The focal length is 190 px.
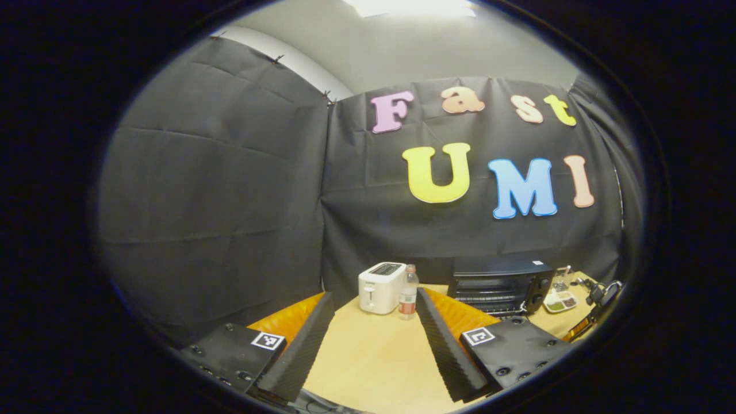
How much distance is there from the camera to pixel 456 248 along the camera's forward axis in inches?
31.40

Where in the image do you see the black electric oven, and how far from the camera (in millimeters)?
(500, 286), 537 millimeters

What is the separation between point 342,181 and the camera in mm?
1059

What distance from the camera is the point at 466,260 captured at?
1.975 ft

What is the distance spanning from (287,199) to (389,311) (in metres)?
0.719

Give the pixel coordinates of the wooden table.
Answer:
(368, 356)

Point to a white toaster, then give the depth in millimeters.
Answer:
(380, 287), 583 millimeters

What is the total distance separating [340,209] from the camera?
1048 millimetres

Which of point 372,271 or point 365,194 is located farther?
point 365,194

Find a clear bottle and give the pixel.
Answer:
(407, 292)

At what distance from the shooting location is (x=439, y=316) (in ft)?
0.302

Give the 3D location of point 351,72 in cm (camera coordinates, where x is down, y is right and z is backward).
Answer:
(-233.3, -26.0, -198.3)

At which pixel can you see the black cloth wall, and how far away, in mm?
[230, 190], 557 mm

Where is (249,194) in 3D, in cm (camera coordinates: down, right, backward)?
(-7.7, -49.0, -64.0)

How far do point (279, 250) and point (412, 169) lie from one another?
31.02 inches

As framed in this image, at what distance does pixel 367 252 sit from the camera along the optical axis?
39.89 inches

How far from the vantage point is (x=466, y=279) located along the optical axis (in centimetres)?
47.3

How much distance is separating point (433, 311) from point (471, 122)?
41.57 inches

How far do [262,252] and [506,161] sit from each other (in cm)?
123.6

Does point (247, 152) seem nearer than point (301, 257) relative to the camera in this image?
Yes

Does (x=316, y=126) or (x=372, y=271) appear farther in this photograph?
(x=316, y=126)

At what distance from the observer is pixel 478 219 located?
2.483 feet
